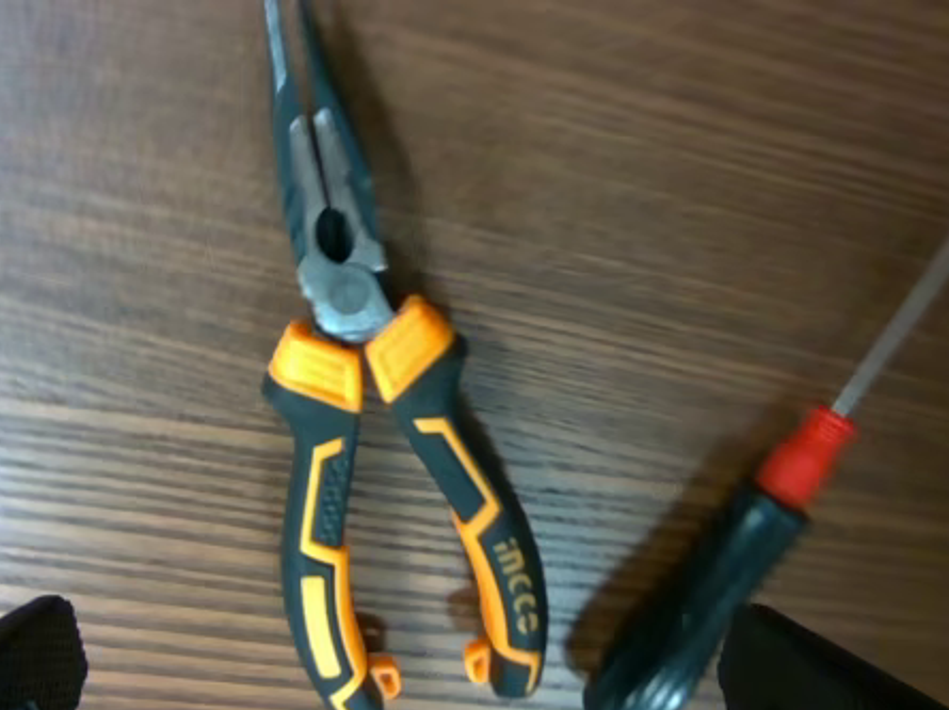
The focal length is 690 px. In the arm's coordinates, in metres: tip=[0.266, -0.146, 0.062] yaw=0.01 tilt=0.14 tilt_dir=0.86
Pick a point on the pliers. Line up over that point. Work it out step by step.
Pliers: at (406, 340)
Where the gripper would land: (375, 432)
Error right in the picture ≈ 0.005 m
Error up in the picture ≈ 0.028 m
Picture right, in the arm's axes = (cos(yaw), sin(yaw)) = (cos(0.01), sin(0.01)) = (1.000, 0.010)
Picture up, in the arm's axes = (-sin(yaw), cos(yaw)) = (-0.010, 1.000)
Move = error right × picture right + error up × picture up = 0.005 × (1.000, 0.010) + 0.028 × (-0.010, 1.000) = (0.005, 0.028) m
New position = tip + move = (0.266, -0.146) + (0.005, 0.028) = (0.271, -0.118) m
Length of the move = √(0.005² + 0.028²) = 0.028 m
Lined up before moving (within 0.02 m)? 0.028 ≥ 0.02, so no
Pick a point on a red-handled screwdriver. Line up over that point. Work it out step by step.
Red-handled screwdriver: at (638, 689)
Where the gripper would land: (375, 432)
Error right in the picture ≈ 0.063 m
Error up in the picture ≈ -0.062 m
Picture right, in the arm's axes = (cos(yaw), sin(yaw)) = (cos(0.01), sin(0.01)) = (1.000, 0.010)
Picture up, in the arm's axes = (-sin(yaw), cos(yaw)) = (-0.010, 1.000)
Move = error right × picture right + error up × picture up = 0.063 × (1.000, 0.010) + (-0.062) × (-0.010, 1.000) = (0.064, -0.061) m
New position = tip + move = (0.266, -0.146) + (0.064, -0.061) = (0.330, -0.207) m
Length of the move = √(0.064² + (-0.061)²) = 0.088 m
Lined up before moving (within 0.02 m)? 0.088 ≥ 0.02, so no
